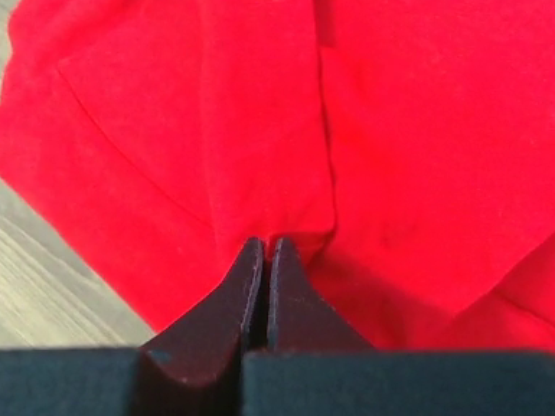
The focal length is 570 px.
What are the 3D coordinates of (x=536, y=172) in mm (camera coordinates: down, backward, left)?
(-10, -155, -73)

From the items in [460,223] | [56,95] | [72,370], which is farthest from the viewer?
[56,95]

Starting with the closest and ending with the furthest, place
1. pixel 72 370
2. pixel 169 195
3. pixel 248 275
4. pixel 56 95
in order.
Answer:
pixel 72 370, pixel 248 275, pixel 169 195, pixel 56 95

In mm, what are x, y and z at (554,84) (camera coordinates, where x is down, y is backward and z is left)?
(-34, -152, -76)

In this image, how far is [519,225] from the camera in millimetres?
159

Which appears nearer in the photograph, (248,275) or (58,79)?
(248,275)

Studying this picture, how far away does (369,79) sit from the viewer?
7.11 inches

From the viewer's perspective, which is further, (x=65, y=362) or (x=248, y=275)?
(x=248, y=275)

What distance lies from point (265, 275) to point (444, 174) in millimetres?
74

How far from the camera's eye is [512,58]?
0.16 m

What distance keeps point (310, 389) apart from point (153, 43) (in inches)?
8.86

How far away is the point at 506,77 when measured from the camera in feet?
0.52

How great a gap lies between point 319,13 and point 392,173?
0.06 meters

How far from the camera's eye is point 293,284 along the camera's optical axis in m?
0.11

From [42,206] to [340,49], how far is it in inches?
6.12

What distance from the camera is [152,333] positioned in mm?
250

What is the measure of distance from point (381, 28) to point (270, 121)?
0.05 m

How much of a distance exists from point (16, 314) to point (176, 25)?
17.2cm

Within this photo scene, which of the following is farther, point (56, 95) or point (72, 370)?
point (56, 95)

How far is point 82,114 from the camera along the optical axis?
0.25 m

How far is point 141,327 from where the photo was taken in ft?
0.83

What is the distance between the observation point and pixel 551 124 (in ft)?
0.50

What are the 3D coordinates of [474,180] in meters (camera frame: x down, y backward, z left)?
(-0.008, -0.164, -0.058)
